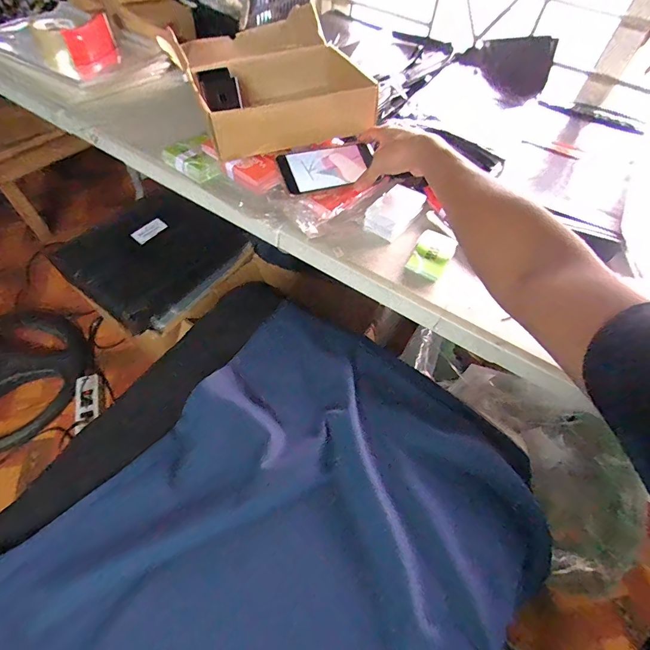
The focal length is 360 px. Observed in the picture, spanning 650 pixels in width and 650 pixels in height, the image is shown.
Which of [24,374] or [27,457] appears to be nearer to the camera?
[27,457]

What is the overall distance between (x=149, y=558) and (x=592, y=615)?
23.71 inches

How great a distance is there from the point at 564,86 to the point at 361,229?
67.7 centimetres

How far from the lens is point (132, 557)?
36.5 cm

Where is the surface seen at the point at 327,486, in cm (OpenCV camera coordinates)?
(0.3, 18.4, 41.2)

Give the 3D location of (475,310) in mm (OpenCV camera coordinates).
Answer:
(193, -18, 464)

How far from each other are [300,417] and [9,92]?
3.054ft

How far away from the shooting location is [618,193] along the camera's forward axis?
2.173 feet

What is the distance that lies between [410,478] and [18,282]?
1.655 m

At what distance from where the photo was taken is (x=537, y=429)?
69.2cm

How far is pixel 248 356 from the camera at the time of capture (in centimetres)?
50.0

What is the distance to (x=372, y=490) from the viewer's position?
410 mm

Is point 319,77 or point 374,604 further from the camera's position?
point 319,77

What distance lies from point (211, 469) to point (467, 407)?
1.089 feet

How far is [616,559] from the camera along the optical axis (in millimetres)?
530

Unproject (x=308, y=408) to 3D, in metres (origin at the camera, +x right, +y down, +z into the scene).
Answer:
(-0.020, 0.102, 0.444)

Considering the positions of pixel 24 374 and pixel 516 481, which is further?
pixel 24 374

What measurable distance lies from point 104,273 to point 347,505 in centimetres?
78.5

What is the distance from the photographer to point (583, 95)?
31.69 inches

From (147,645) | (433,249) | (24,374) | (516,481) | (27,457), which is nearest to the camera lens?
(147,645)

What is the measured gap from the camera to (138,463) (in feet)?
1.335

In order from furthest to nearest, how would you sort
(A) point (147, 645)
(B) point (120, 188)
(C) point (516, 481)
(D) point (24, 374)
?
(B) point (120, 188) → (D) point (24, 374) → (C) point (516, 481) → (A) point (147, 645)

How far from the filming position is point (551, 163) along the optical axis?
2.212ft
